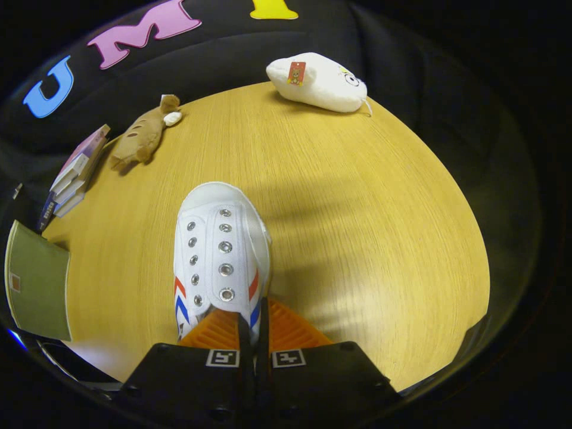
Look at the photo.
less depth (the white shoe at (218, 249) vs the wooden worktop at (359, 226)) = white shoe
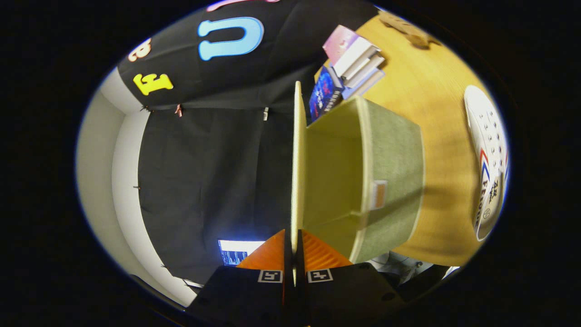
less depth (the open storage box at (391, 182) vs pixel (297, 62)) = open storage box at (391, 182)
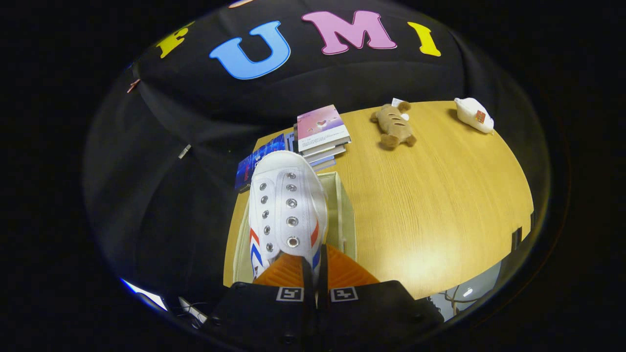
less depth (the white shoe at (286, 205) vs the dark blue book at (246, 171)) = white shoe
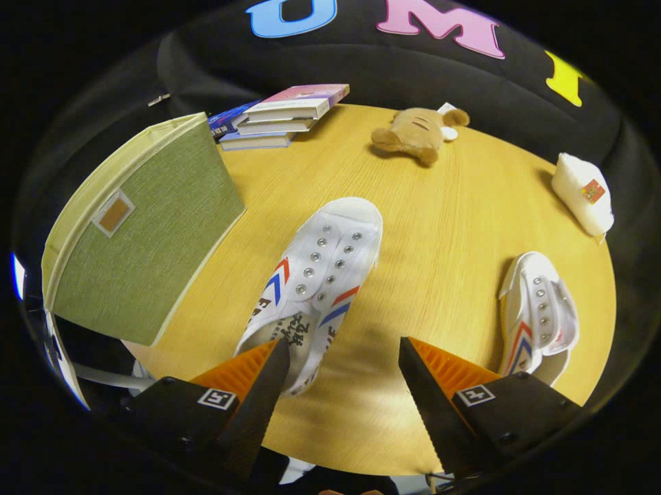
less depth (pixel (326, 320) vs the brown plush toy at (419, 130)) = pixel (326, 320)
